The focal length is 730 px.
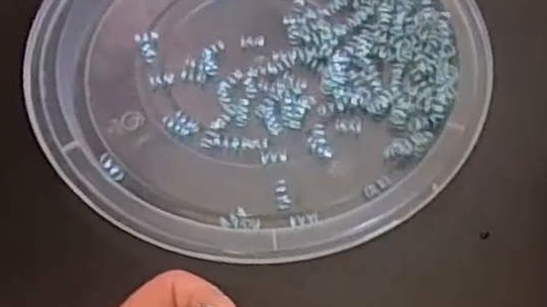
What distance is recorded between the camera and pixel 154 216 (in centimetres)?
34.0

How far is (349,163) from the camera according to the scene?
14.46 inches

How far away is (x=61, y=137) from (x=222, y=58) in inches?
3.73

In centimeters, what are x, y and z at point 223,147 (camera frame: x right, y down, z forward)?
(-2.5, -0.3, 36.8)

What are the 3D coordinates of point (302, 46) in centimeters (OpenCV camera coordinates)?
(1.6, -5.8, 39.7)

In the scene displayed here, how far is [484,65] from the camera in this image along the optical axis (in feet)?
1.245

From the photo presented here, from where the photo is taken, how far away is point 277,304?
385 millimetres

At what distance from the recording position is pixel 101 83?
392mm

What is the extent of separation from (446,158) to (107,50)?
190 mm

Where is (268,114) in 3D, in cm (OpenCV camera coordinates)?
(-0.3, -2.0, 37.6)

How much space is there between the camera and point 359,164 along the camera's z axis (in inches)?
14.45

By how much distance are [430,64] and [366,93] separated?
0.038 m

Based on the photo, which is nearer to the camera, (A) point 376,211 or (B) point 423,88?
(A) point 376,211

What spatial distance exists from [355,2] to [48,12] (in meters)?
0.169

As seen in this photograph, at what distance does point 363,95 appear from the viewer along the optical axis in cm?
38.1

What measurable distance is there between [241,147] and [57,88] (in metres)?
0.101

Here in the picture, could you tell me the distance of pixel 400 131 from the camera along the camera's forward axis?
37.1 centimetres

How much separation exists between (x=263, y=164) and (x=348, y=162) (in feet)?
0.140

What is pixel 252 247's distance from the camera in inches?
13.24

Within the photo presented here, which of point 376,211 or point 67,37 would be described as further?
point 67,37
